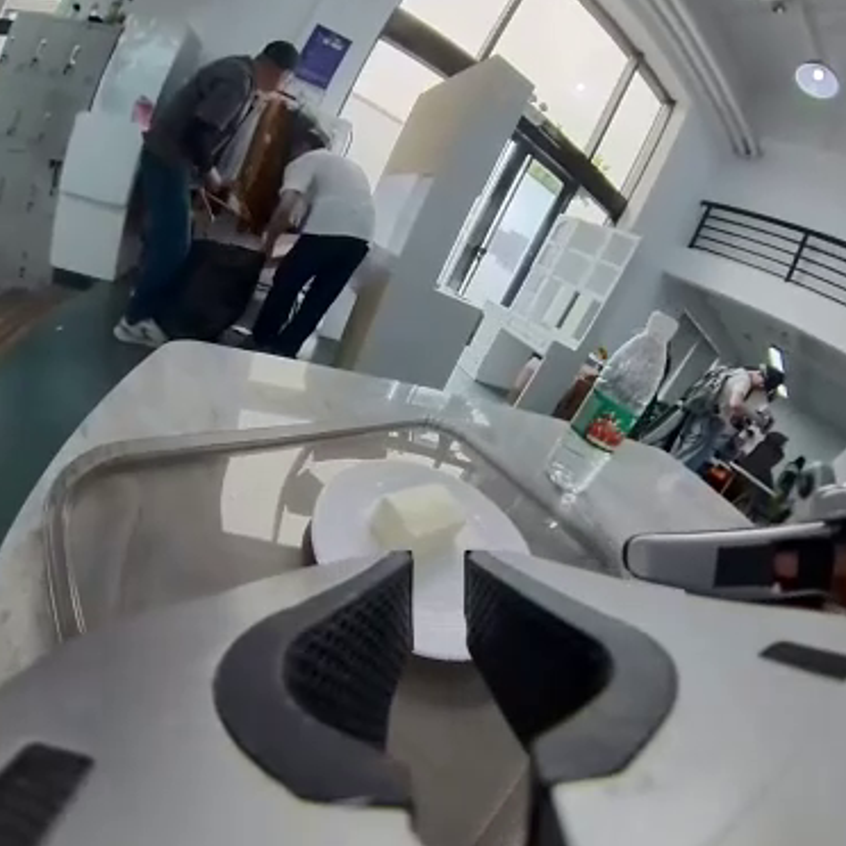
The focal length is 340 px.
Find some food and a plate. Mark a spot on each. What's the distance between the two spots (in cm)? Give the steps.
Food: pixel (417, 521), depth ≈ 19.8 cm
Plate: pixel (342, 533), depth ≈ 19.0 cm
Gap in the image plane ≈ 4.5 cm
Depth gap = 19.8 − 19.0 = 0.8 cm
Total distance = √(gap in the image plane² + depth gap²) = √(4.5² + 0.8²) = 4.6 cm
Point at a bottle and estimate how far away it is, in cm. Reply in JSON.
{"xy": [628, 378], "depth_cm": 34.9}
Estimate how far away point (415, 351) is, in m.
1.793
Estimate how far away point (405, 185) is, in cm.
168.4
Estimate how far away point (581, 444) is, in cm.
37.3
